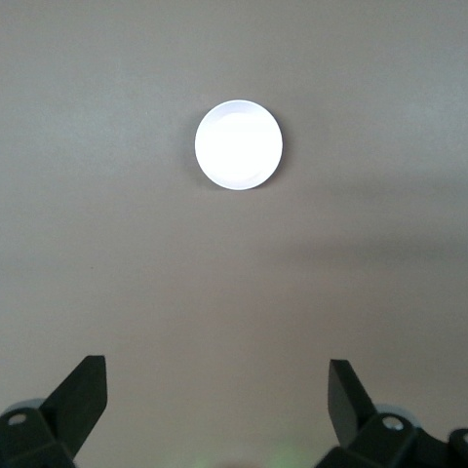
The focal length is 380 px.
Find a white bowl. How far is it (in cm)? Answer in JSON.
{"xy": [237, 136], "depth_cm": 53.3}
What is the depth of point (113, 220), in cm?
58.1
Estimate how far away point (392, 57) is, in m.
0.52
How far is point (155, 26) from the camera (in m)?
0.52
